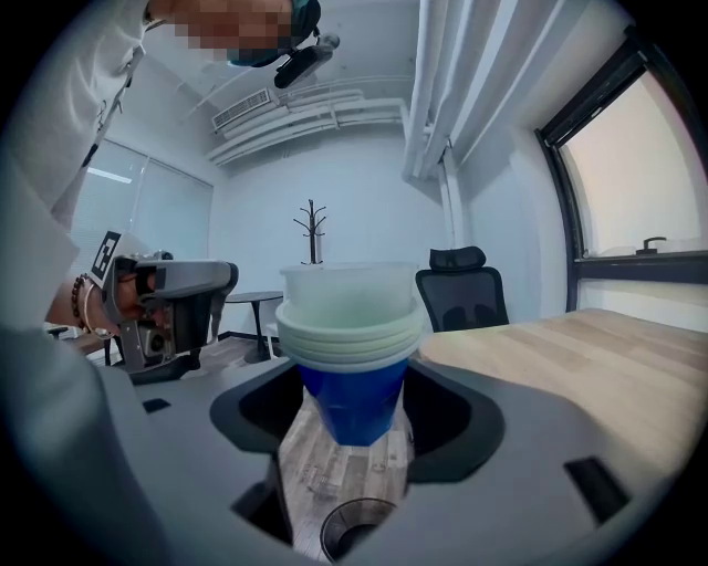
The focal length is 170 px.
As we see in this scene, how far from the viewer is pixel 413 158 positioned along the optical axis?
1344 millimetres

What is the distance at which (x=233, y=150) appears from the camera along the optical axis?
1.742m

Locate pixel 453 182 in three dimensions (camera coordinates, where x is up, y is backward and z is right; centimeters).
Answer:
(80.7, -119.6, 85.3)

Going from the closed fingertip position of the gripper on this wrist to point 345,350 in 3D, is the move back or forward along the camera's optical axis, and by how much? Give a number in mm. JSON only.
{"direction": "back", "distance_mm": 49}

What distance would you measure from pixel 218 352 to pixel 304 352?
2.531 meters

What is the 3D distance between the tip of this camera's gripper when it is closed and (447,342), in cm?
36.1

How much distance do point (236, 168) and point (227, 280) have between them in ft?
10.560

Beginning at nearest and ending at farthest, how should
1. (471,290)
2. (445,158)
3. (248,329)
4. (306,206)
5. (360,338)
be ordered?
1. (360,338)
2. (471,290)
3. (445,158)
4. (306,206)
5. (248,329)

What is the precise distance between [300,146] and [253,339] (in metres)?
2.878

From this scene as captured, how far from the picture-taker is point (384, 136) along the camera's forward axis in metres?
1.750

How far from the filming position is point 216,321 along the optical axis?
161 mm

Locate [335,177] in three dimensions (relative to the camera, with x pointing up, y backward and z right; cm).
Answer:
(120.9, -184.3, -21.5)

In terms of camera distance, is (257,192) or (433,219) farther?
(257,192)

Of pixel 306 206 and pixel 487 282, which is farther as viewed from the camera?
pixel 306 206

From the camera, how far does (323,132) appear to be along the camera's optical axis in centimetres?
188.1

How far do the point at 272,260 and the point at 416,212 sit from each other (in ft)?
5.921

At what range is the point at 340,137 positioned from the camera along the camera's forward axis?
183.9cm

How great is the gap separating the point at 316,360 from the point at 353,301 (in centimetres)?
2.8

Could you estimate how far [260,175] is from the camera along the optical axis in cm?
202.7

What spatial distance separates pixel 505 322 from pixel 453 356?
0.689 meters

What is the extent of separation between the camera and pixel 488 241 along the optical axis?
3.570 ft

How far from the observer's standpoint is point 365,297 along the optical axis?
0.060 meters

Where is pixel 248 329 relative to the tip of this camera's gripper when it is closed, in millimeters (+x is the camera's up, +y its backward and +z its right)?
(-740, -2077, -1559)

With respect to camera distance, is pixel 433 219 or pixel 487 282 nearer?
pixel 487 282

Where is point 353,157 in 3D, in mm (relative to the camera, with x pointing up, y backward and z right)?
(1484, -1812, -1)

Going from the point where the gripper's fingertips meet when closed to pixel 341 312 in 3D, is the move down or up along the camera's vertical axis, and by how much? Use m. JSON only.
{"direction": "up", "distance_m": 0.040}

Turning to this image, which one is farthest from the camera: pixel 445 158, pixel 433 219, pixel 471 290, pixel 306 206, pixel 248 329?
pixel 248 329
